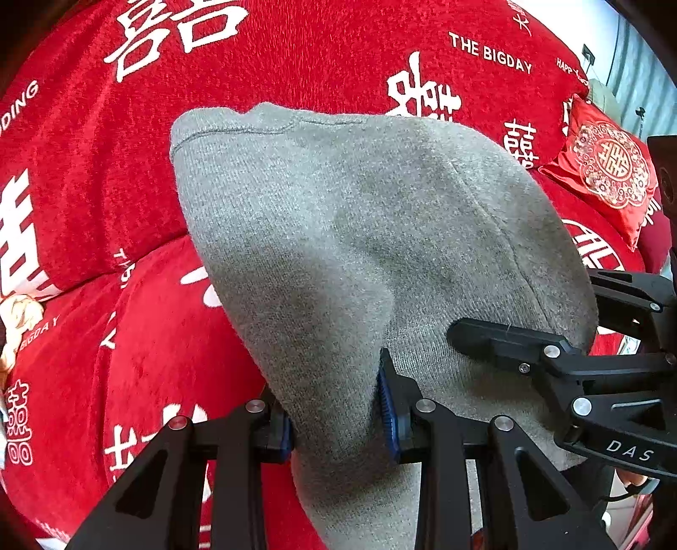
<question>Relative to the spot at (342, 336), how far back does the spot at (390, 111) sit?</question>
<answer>25.2 cm</answer>
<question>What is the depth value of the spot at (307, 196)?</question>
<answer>11.6 cm</answer>
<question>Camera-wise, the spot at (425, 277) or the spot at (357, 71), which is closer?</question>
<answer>The spot at (425, 277)</answer>
